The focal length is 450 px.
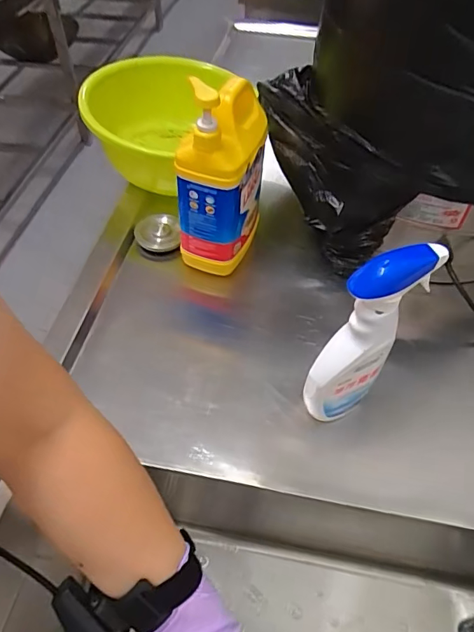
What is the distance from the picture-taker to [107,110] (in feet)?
3.175

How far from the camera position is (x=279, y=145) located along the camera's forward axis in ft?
2.471

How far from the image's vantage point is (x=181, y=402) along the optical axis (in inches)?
23.05

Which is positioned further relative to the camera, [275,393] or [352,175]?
[352,175]

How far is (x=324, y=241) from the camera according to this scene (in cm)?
73.9

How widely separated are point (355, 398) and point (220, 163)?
33.4 centimetres

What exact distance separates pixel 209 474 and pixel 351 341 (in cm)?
22.5

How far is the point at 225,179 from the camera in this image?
568 mm

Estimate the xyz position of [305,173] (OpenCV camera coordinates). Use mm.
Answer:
(109, -230, 721)

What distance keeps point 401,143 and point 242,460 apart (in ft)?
1.441

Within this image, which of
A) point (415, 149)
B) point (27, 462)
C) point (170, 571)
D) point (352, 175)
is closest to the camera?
point (27, 462)

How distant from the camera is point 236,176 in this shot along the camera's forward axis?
0.570 m

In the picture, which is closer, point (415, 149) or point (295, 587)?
point (415, 149)

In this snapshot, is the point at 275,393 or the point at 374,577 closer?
the point at 275,393

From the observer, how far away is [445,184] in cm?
58.3

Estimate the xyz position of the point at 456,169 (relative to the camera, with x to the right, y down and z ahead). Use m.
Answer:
(0.274, -0.183, 0.560)

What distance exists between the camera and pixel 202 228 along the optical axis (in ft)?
2.112

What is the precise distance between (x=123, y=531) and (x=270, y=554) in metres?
0.433

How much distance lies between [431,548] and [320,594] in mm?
180

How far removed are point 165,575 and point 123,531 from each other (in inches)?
2.02

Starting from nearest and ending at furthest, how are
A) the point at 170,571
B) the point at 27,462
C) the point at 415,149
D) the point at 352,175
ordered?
the point at 27,462 < the point at 170,571 < the point at 415,149 < the point at 352,175

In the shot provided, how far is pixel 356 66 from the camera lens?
0.725 metres

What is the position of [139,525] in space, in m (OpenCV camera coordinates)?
(-0.070, 0.150, 0.331)
